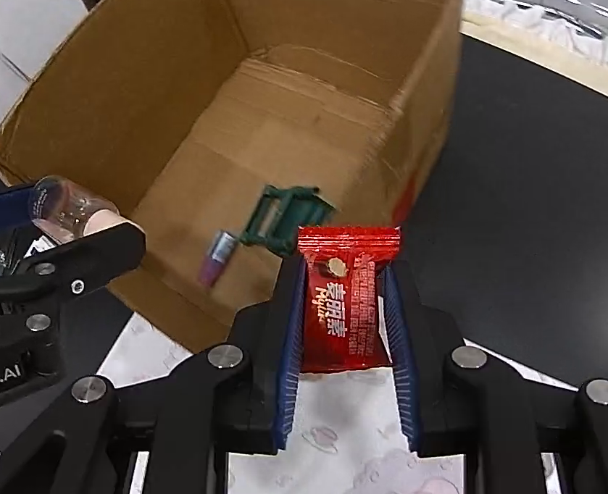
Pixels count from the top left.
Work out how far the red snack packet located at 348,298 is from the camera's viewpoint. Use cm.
12.4
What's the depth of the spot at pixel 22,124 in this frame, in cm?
30.8
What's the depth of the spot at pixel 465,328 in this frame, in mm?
396
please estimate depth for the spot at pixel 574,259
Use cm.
39.0
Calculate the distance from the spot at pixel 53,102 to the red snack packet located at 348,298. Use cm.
33.2
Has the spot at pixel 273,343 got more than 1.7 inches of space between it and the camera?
yep
